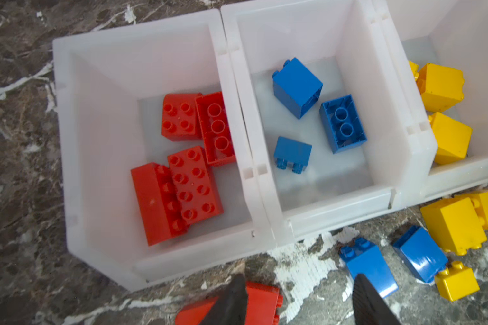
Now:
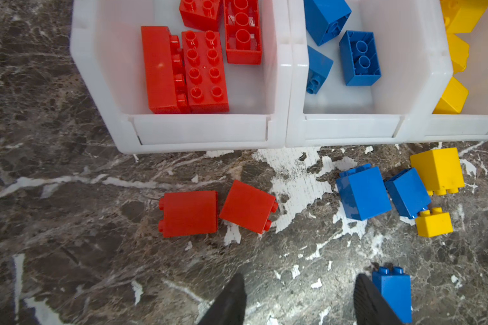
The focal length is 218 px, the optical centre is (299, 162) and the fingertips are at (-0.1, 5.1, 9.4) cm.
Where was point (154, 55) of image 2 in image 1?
[145, 194]
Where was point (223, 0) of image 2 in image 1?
[198, 114]
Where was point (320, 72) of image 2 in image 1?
[300, 161]
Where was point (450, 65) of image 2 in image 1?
[433, 138]
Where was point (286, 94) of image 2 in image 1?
[262, 215]
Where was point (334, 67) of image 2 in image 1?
[318, 139]
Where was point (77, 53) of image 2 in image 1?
[73, 249]
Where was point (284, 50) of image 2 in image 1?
[249, 184]
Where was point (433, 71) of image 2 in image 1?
[414, 150]
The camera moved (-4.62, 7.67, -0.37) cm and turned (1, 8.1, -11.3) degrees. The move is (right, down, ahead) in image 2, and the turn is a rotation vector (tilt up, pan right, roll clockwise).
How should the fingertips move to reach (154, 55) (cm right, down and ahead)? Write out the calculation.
Match in image 1: (145, 194)
Lens distortion: small, but non-square pixels can throw off triangulation
Estimated depth ≈ 16.7 cm
Right of the camera ≈ -11.1 cm
Down from the camera ≈ -7.7 cm
From the fingertips = (right, down, depth) − fingertips = (-11.1, -7.7, 16.7) − (-0.1, 5.1, 9.4) = (-11.0, -12.8, 7.3) cm
Between the fingers? no
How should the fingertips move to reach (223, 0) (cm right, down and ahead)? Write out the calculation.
Match in image 1: (198, 114)
Lens distortion: small, but non-square pixels can throw off triangulation
Estimated depth ≈ 19.4 cm
Right of the camera ≈ -6.7 cm
Down from the camera ≈ -13.5 cm
From the fingertips = (right, down, depth) − fingertips = (-6.7, -13.5, 19.4) − (-0.1, 5.1, 9.4) = (-6.6, -18.6, 10.0) cm
Between the fingers? no
